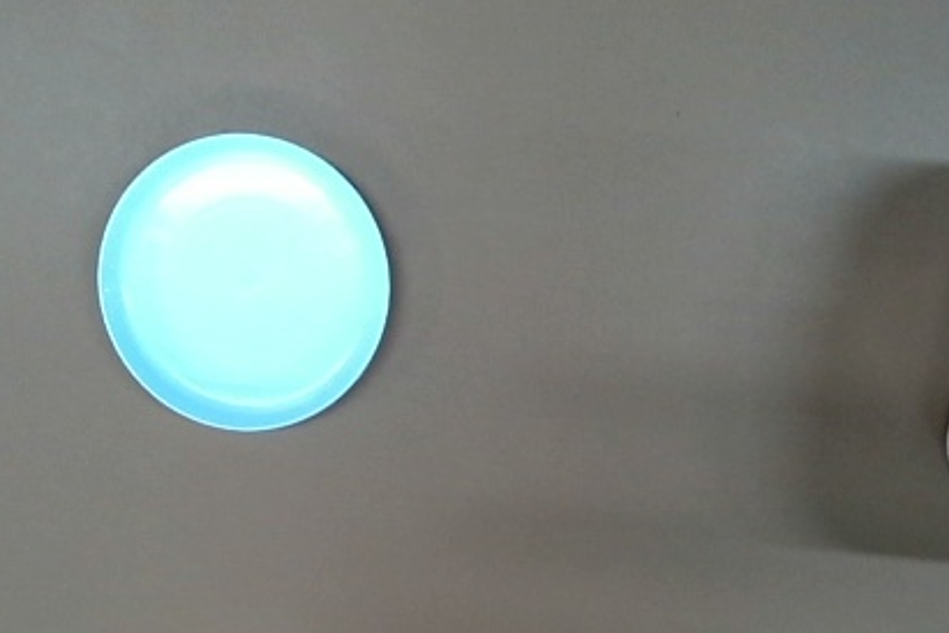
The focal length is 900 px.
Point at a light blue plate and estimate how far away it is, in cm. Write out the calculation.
Location: (243, 271)
Endpoints: (139, 177), (349, 388)
Size in the image = √((349 − 139)² + (388 − 177)²) = 298 px
True size ≈ 18.7 cm
Distance from the camera = focal length × true size / size in the image = 900 × 18.7 / 298 = 56.5 cm
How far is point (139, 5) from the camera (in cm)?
54.8
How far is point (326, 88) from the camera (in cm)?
55.6
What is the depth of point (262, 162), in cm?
56.0
